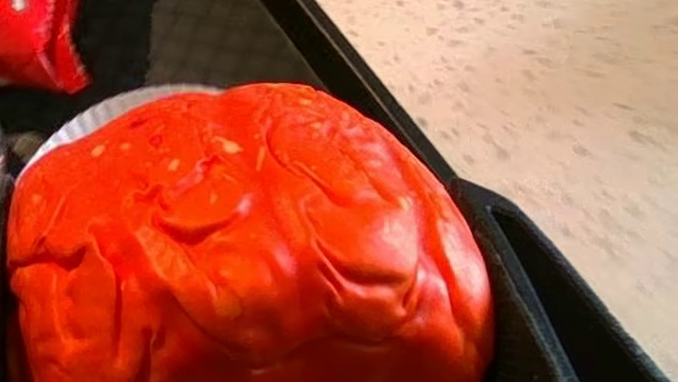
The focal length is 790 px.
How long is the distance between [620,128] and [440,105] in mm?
56

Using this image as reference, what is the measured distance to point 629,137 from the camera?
278mm

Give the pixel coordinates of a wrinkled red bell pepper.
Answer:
(227, 313)

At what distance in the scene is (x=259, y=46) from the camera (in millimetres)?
301

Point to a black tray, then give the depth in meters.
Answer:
(265, 7), 0.311 meters

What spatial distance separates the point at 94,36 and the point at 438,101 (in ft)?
0.429

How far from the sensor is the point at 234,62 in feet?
0.974

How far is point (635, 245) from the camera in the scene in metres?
0.259

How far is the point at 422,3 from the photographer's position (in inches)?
11.86

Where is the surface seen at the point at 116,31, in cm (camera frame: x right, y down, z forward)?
(-8.6, -6.3, 30.0)

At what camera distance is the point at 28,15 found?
0.247 meters

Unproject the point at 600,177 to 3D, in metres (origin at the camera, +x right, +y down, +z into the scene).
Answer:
(0.078, -0.004, 0.270)

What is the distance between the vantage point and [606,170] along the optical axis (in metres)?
0.271

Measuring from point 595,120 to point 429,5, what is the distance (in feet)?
0.227

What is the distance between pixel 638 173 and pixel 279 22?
133mm

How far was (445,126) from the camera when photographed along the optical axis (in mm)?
275
